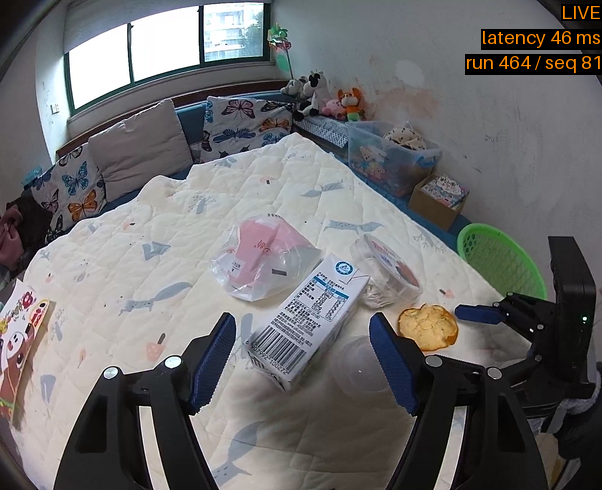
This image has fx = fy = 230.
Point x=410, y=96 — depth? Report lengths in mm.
884 mm

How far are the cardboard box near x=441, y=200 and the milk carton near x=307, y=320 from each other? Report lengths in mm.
955 mm

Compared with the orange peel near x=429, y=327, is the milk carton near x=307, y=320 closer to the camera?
yes

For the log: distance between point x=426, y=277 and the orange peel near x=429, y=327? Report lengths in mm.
89 mm

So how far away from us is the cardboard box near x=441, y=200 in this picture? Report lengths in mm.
841 mm

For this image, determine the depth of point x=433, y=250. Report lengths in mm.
297 mm

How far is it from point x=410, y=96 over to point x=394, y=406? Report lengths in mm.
1294 mm

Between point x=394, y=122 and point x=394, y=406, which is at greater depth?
point x=394, y=122

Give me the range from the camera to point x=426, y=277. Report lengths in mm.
264 mm

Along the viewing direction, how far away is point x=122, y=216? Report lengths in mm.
343 mm

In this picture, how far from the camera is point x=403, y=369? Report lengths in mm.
75 mm

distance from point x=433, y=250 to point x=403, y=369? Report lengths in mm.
275 mm

